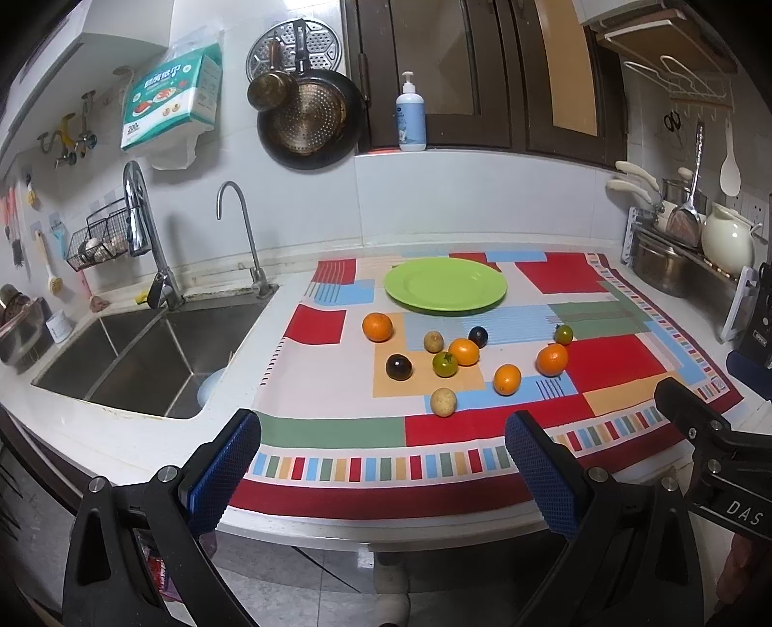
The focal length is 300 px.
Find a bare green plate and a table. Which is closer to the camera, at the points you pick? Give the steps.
Bare green plate: pixel (446, 285), depth ≈ 52.6 cm
Table: pixel (144, 434), depth ≈ 26.2 cm
Comparison: 26.2 < 52.6
Answer: table
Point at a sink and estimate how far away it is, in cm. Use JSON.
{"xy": [140, 357], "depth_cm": 50.9}
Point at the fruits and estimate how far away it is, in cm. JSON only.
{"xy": [459, 357], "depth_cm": 33.7}
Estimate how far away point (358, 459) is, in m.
0.25
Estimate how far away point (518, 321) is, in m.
0.42
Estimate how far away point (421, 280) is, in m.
0.55
